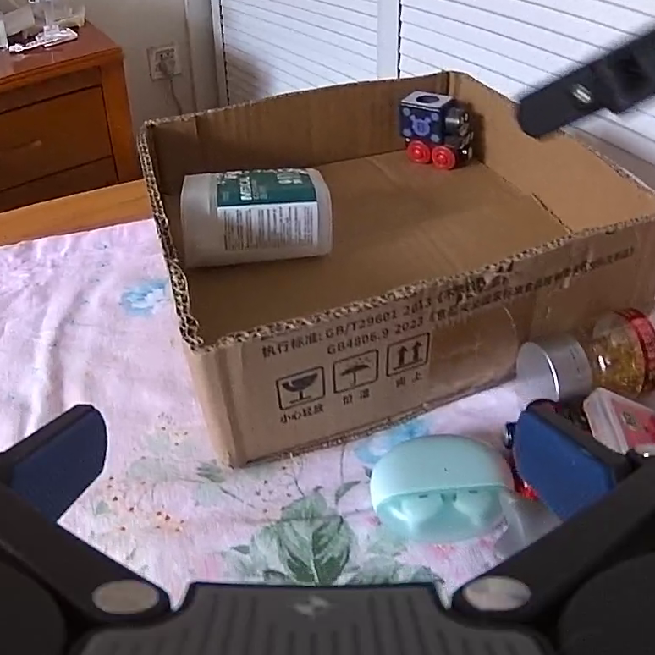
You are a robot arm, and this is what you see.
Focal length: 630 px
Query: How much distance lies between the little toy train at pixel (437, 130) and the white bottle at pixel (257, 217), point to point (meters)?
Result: 0.179 m
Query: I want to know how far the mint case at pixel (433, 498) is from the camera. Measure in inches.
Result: 9.4 in
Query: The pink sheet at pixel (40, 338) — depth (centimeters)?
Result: 35.2 cm
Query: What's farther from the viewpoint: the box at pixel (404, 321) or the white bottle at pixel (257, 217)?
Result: the white bottle
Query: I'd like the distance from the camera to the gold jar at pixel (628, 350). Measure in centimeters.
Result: 26.8 cm
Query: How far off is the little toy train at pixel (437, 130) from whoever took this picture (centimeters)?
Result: 45.2 cm
